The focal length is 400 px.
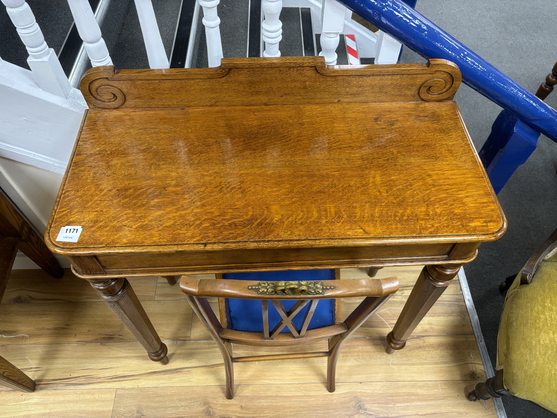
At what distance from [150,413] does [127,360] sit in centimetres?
24

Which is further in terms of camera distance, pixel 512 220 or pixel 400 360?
pixel 512 220

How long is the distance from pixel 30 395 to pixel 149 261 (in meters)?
1.03

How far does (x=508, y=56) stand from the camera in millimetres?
2996

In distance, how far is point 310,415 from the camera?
5.10 ft

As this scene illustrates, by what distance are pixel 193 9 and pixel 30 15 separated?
31.5 inches

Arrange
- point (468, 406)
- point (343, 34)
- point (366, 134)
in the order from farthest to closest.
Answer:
point (343, 34) → point (468, 406) → point (366, 134)

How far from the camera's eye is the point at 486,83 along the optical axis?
50.1 inches

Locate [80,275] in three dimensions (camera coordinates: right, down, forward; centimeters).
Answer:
(-53, 18, 106)

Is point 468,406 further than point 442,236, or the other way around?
point 468,406

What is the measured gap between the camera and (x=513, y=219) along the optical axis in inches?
87.4

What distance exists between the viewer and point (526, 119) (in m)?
1.36

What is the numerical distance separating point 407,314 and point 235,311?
638 mm

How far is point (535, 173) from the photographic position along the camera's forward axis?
7.96ft

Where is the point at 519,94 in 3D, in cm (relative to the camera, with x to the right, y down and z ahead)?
(79, -38, 130)

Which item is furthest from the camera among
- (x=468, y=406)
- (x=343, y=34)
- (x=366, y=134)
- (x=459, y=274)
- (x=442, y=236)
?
(x=343, y=34)

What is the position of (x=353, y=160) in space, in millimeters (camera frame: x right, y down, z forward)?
(211, -137, 1116)

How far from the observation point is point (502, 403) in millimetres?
1578

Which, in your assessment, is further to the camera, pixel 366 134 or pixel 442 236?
pixel 366 134

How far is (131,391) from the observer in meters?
1.60

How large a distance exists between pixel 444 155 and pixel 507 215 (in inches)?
54.9

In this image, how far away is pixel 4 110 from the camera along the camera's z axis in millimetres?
1258

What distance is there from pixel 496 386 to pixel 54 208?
4.86ft
